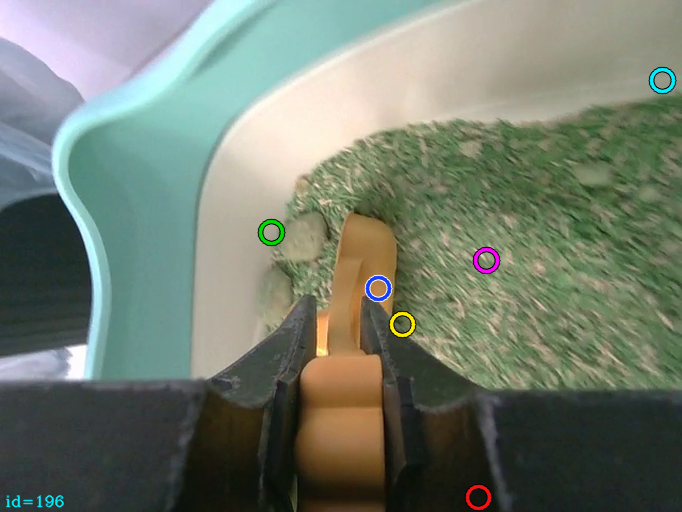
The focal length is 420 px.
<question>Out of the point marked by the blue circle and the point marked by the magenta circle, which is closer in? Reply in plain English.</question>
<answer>In this photo, of the point marked by the blue circle and the point marked by the magenta circle, the one closer to the camera is the point marked by the blue circle.</answer>
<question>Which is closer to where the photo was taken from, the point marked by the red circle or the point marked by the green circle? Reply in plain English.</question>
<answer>For the point marked by the red circle versus the point marked by the green circle, closer to the camera is the point marked by the red circle.</answer>
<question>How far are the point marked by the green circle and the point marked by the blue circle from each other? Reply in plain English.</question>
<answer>The segment joining the point marked by the green circle and the point marked by the blue circle has a length of 14.1 centimeters.</answer>
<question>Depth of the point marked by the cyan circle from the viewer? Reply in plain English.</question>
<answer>Along the camera's viewing axis, the point marked by the cyan circle is 17.5 centimeters out.</answer>
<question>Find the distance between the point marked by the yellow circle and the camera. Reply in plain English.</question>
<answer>The camera sees the point marked by the yellow circle at a depth of 25.4 centimeters.</answer>
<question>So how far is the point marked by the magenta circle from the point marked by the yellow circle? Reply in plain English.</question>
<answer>As the crow flies, the point marked by the magenta circle to the point marked by the yellow circle is 6.4 centimeters.</answer>
